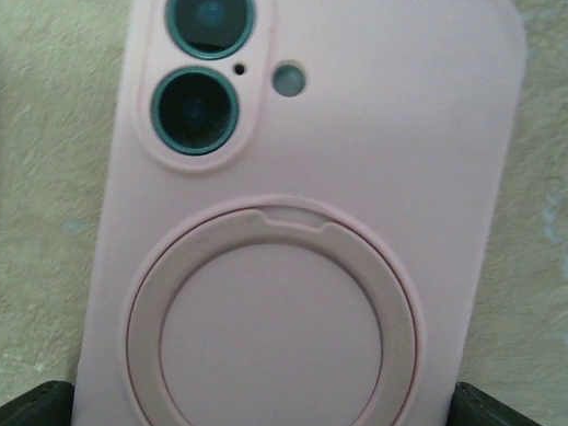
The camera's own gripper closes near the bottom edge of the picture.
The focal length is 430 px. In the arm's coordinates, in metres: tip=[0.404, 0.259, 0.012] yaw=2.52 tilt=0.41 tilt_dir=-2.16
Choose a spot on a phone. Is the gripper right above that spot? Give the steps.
Phone: at (310, 146)
Going straight down, the gripper lands at: (255, 407)
Gap right in the picture ≈ 0.010 m
Gap up in the picture ≈ 0.055 m
Picture right, in the arm's axes = (cos(yaw), sin(yaw)) = (cos(2.52), sin(2.52)) = (-0.813, 0.582)
Picture up, in the arm's axes = (-sin(yaw), cos(yaw)) = (-0.582, -0.813)
Move = gap right × picture right + gap up × picture up = 0.010 × (-0.813, 0.582) + 0.055 × (-0.582, -0.813) = (-0.040, -0.039) m
Target = tip + move = (0.404, 0.259) + (-0.040, -0.039) = (0.364, 0.220) m
Distance to move = √((-0.040)² + (-0.039)²) = 0.056 m
Lined up (within 0.02 m)? 0.056 ≥ 0.02, so no
